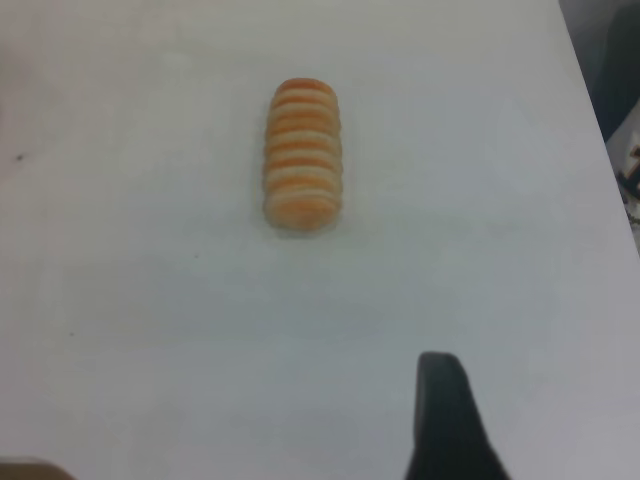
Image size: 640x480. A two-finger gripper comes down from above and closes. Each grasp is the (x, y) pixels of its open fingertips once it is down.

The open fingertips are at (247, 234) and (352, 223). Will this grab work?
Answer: No

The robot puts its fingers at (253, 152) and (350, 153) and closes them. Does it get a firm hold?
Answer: Yes

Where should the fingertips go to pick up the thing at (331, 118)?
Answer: [[252, 158], [351, 163]]

